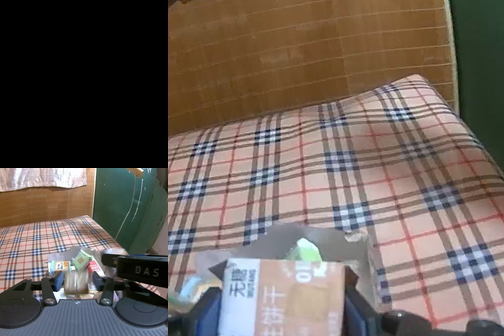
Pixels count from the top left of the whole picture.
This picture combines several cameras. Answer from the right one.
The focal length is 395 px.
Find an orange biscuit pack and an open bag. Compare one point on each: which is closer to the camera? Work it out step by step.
Orange biscuit pack: at (286, 315), depth ≈ 11.4 cm
Open bag: at (329, 243), depth ≈ 33.8 cm
Comparison: 11.4 < 33.8
Closer: orange biscuit pack
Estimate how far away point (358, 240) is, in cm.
33.1
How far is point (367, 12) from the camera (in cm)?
75.6
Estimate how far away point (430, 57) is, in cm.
80.2
